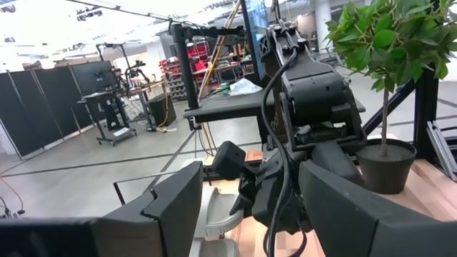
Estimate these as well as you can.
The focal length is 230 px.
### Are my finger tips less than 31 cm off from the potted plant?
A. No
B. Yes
A

